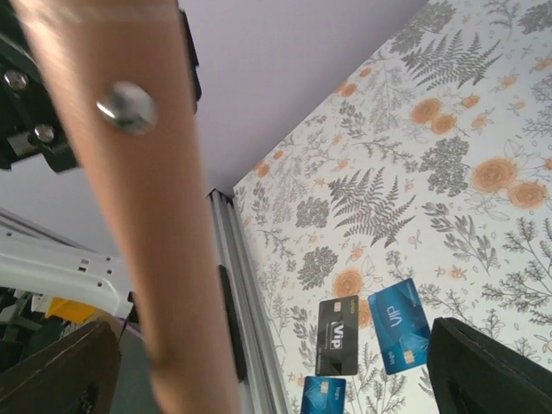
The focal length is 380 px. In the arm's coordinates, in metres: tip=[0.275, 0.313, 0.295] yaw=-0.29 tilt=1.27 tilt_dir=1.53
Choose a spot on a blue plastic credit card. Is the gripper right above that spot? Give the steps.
Blue plastic credit card: pixel (402, 327)
Where the gripper would land: (276, 339)
Offset right in the image ~ -0.079 m (measured in the arm's xy plane; from this camera angle, the point appears right of the landing spot)
Offset up in the image ~ 0.126 m
Image right, in the arm's axes = (cos(yaw), sin(yaw)) = (cos(-0.29), sin(-0.29)) = (0.958, -0.286)
Image up, in the arm's axes = (-sin(yaw), cos(yaw)) = (0.286, 0.958)
Move = offset right * image right + offset up * image up = -0.079 * (0.958, -0.286) + 0.126 * (0.286, 0.958) = (-0.040, 0.143) m
Target = tip + move = (0.275, 0.313) + (-0.040, 0.143) = (0.235, 0.456) m
Length of the move = sqrt((-0.040)**2 + 0.143**2) = 0.148 m
Lined up (within 0.02 m)? 0.148 >= 0.02, so no
